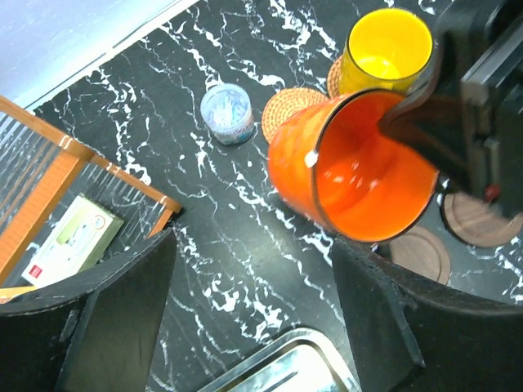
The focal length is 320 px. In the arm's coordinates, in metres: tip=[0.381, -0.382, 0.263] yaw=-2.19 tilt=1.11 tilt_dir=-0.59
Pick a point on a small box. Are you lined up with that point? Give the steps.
Small box: pixel (75, 245)
Going straight down, the gripper lands at: (267, 261)
Error right in the image: about -0.219 m
Error up in the image: about 0.016 m
Image right, in the arm's axes = (cos(yaw), sin(yaw)) = (cos(-2.19), sin(-2.19)) = (-0.580, -0.814)
Image up, in the arm's axes = (-sin(yaw), cos(yaw)) = (0.814, -0.580)
Move = error right * image right + error up * image up = -0.219 * (-0.580, -0.814) + 0.016 * (0.814, -0.580) = (0.140, 0.169) m
New position = tip + move = (0.381, -0.382) + (0.140, 0.169) = (0.521, -0.213) m
Distance to move = sqrt(0.140^2 + 0.169^2) = 0.219 m
Lined up (within 0.02 m)? 0.219 >= 0.02, so no
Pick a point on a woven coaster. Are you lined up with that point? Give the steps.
Woven coaster: pixel (289, 101)
Going straight down, the gripper lands at: (267, 261)
Error right in the image: about 0.031 m
Error up in the image: about 0.205 m
Image right, in the arm's axes = (cos(yaw), sin(yaw)) = (cos(-2.19), sin(-2.19)) = (-0.580, -0.814)
Image up, in the arm's axes = (-sin(yaw), cos(yaw)) = (0.814, -0.580)
Move = error right * image right + error up * image up = 0.031 * (-0.580, -0.814) + 0.205 * (0.814, -0.580) = (0.149, -0.144) m
New position = tip + move = (0.381, -0.382) + (0.149, -0.144) = (0.530, -0.526) m
Distance to move = sqrt(0.149^2 + (-0.144)^2) = 0.207 m
Lined up (within 0.02 m)? 0.207 >= 0.02, so no
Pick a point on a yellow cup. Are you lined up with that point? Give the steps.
Yellow cup: pixel (387, 51)
Going straight down, the gripper lands at: (267, 261)
Error right in the image: about 0.152 m
Error up in the image: about 0.252 m
Image right, in the arm's axes = (cos(yaw), sin(yaw)) = (cos(-2.19), sin(-2.19)) = (-0.580, -0.814)
Image up, in the arm's axes = (-sin(yaw), cos(yaw)) = (0.814, -0.580)
Move = error right * image right + error up * image up = 0.152 * (-0.580, -0.814) + 0.252 * (0.814, -0.580) = (0.117, -0.270) m
New position = tip + move = (0.381, -0.382) + (0.117, -0.270) = (0.498, -0.652) m
Distance to move = sqrt(0.117^2 + (-0.270)^2) = 0.294 m
Lined up (within 0.02 m)? 0.294 >= 0.02, so no
